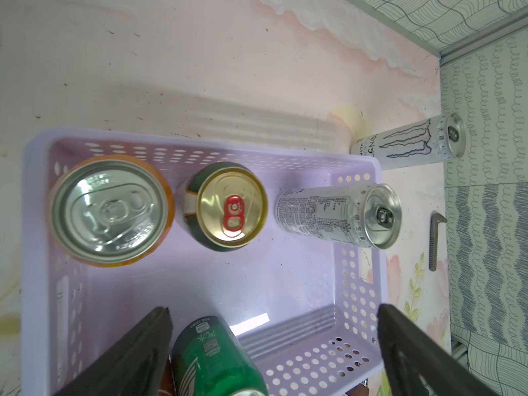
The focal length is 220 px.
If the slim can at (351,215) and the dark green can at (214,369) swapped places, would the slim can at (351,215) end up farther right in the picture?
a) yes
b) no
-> b)
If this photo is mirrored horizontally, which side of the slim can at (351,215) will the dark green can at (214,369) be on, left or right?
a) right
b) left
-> a)
